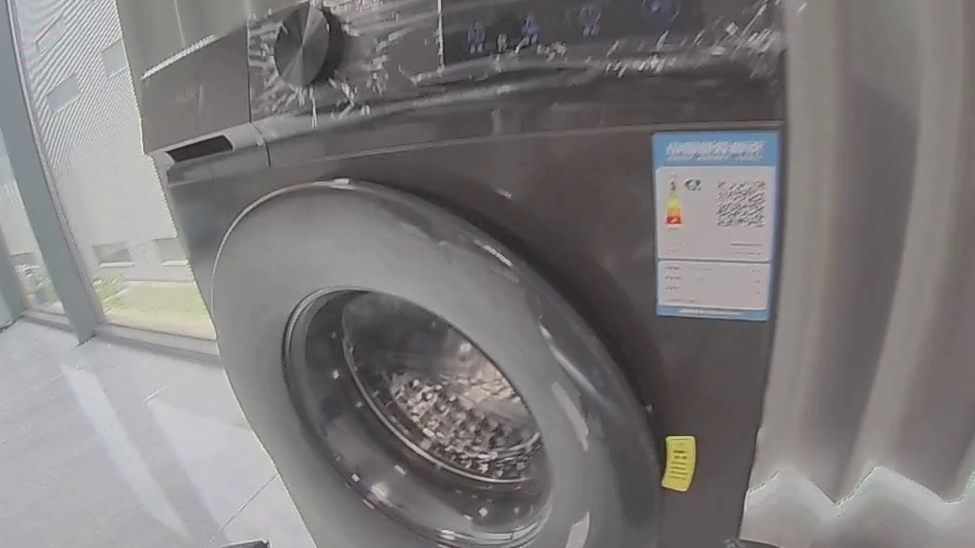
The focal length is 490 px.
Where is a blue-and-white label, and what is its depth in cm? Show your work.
Position in the image: (717, 222)
Endpoints: (655, 225), (776, 225)
Size in the image = 776 - 655 = 121 px
True size ~ 6.7 cm
Depth = focal length * true size / size in the image = 490 * 6.7 / 121 = 27.1 cm
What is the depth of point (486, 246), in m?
0.285
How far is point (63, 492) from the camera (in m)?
1.052
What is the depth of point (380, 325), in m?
0.520
